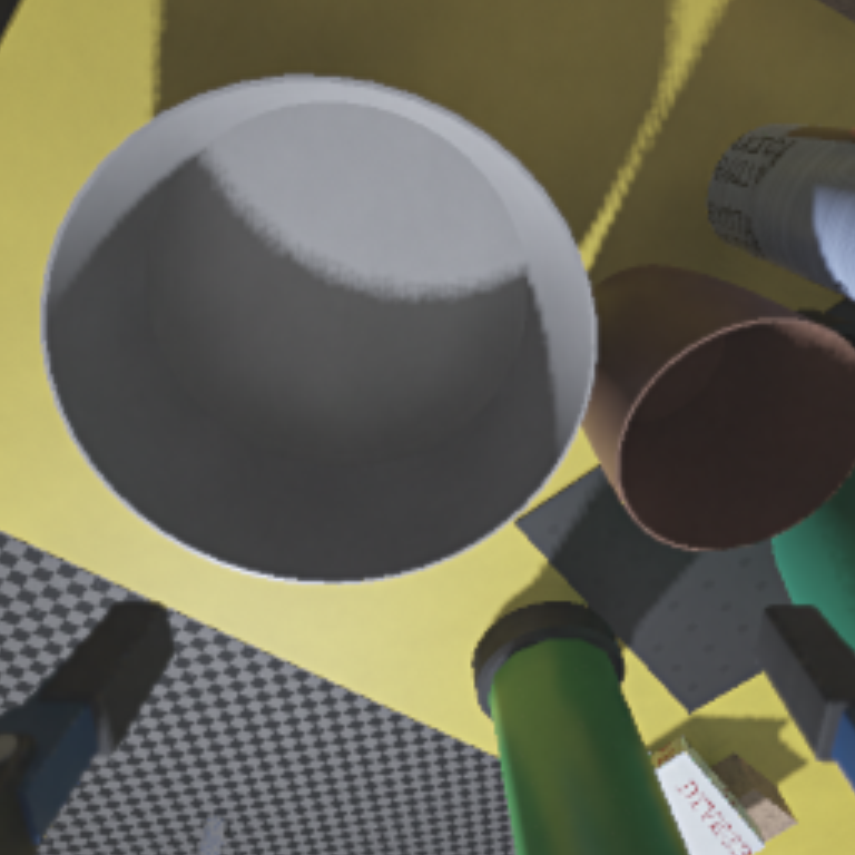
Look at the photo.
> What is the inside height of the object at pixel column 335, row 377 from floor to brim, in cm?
8
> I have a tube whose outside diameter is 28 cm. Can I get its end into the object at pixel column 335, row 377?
no
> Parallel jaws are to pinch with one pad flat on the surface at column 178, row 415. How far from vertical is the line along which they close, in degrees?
85
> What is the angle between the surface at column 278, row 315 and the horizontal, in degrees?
0
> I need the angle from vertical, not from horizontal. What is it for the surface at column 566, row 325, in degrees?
4
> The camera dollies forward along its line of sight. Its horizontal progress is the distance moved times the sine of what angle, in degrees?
29
